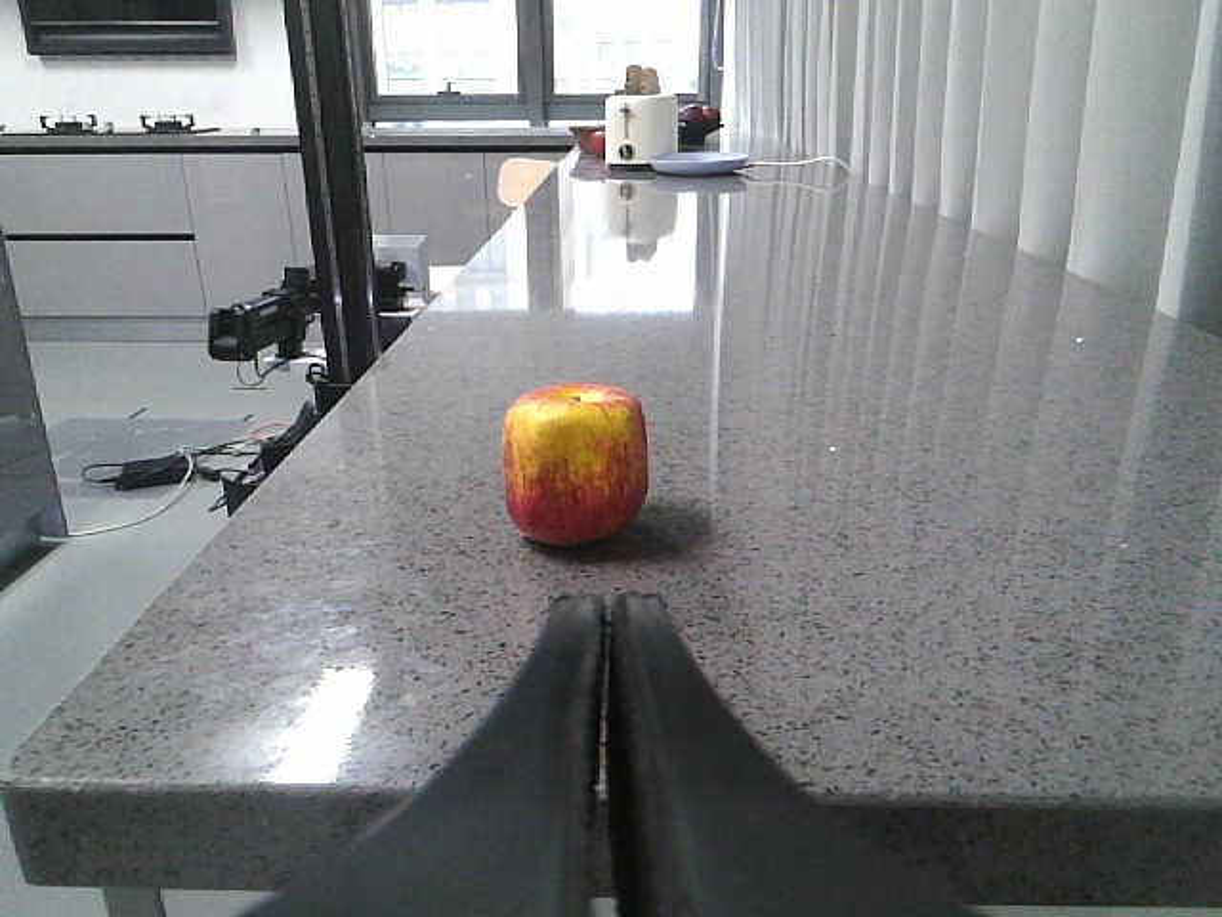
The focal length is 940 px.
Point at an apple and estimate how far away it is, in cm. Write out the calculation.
Pixel: (577, 465)
Edge pixels: (575, 383), (575, 545)
Apparent span = 545 - 383 = 162 px
Actual span ~ 7.3 cm
Depth = focal length * actual span / apparent span = 940 * 7.3 / 162 = 42.4 cm
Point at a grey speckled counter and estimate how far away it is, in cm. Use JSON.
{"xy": [919, 421], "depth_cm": 57.8}
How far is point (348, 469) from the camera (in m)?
0.520
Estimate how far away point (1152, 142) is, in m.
0.906
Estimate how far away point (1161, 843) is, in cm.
27.7
